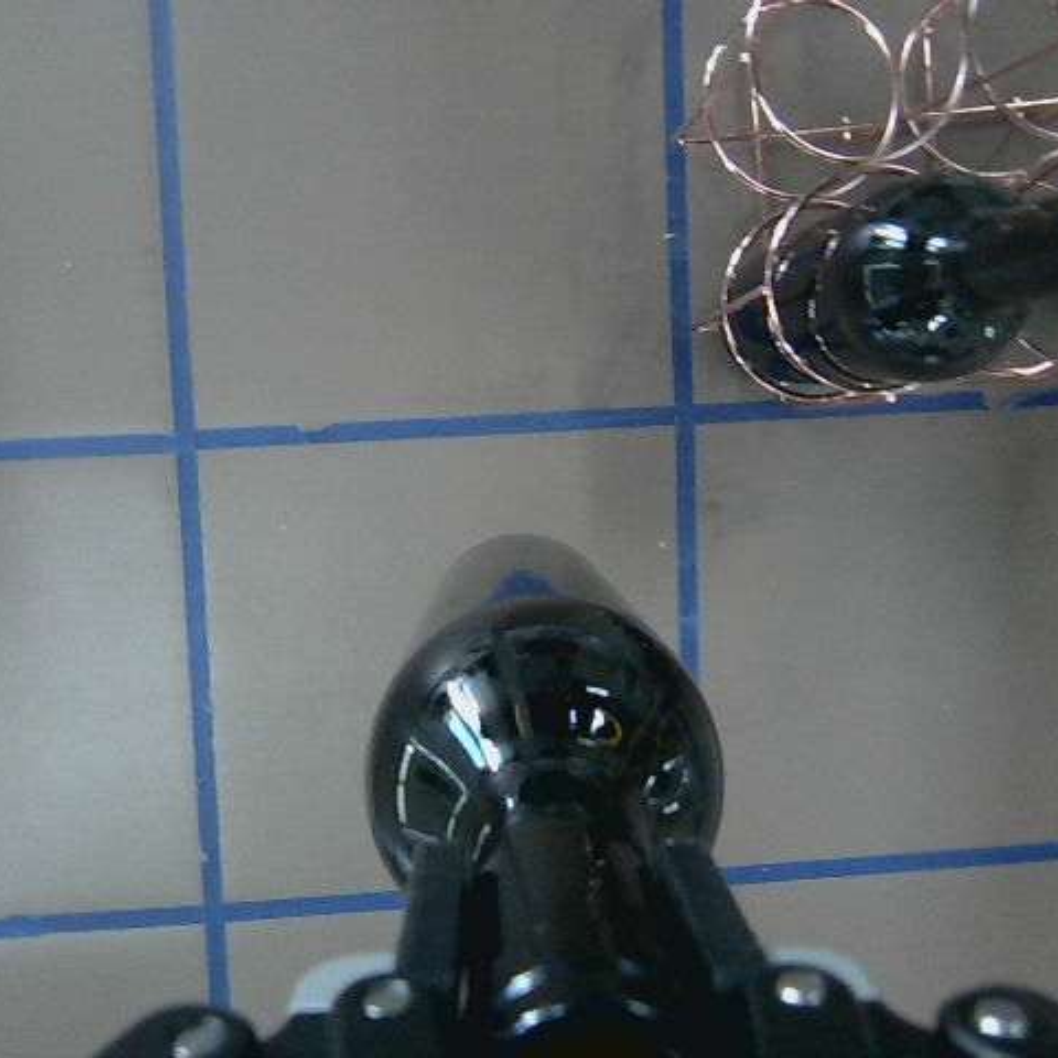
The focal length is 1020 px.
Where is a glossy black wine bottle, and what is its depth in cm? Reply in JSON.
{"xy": [924, 276], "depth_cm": 32.5}
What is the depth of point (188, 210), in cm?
48.4
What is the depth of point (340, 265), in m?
0.49
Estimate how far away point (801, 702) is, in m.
0.52
